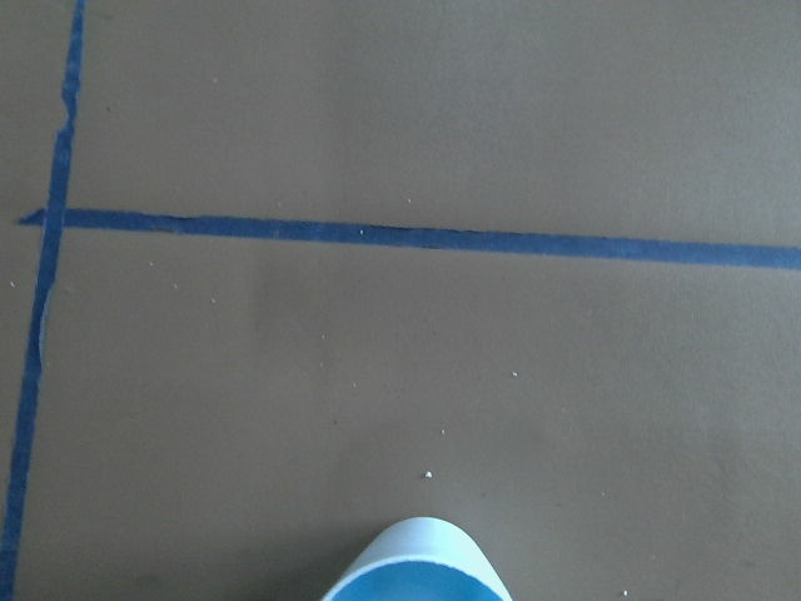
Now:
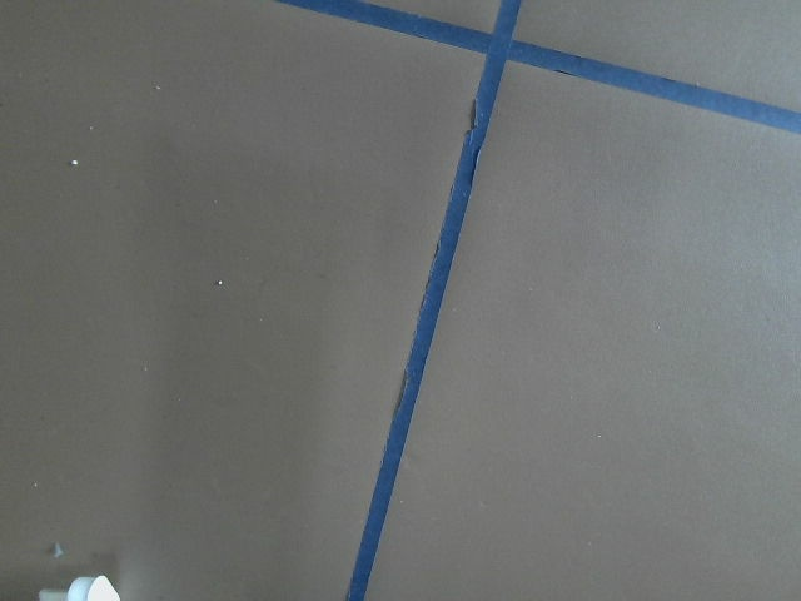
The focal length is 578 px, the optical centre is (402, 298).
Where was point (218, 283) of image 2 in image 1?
[622, 594]
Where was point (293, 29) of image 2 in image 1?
[657, 283]
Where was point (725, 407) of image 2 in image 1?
out of view
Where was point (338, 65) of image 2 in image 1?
[717, 313]
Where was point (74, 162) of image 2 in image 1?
[428, 474]
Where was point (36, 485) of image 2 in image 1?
out of view
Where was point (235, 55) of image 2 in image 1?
[597, 322]
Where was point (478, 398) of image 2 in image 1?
out of view
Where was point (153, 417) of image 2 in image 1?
out of view
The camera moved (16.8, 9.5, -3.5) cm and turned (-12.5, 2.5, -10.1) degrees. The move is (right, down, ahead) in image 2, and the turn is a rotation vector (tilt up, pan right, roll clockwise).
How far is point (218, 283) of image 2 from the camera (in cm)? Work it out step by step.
In image 1: (622, 594)
Lens distortion: small
Corrected for the turn = (622, 594) rotated by (12.5, -2.5, 10.1) degrees = (537, 474)
Shift in x = 537 - 218 = 319 px
Pixels from centre = 537 - 402 = 135 px
Depth = (focal length * move right - pixels from centre * move ahead) / shift = (578 * 16.8 - 135 * (-3.5)) / 319 = (9710.4 - (-472.5)) / 319 = 10182.9 / 319 = 31.9 cm
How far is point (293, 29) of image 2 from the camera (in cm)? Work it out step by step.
In image 1: (657, 283)
Lens distortion: small
Corrected for the turn = (657, 283) rotated by (12.5, -2.5, 10.1) degrees = (642, 200)
Shift in x = 642 - 293 = 349 px
Pixels from centre = 642 - 402 = 240 px
Depth = (focal length * move right - pixels from centre * move ahead) / shift = (578 * 16.8 - 240 * (-3.5)) / 349 = (9710.4 - (-840)) / 349 = 10550.4 / 349 = 30.2 cm
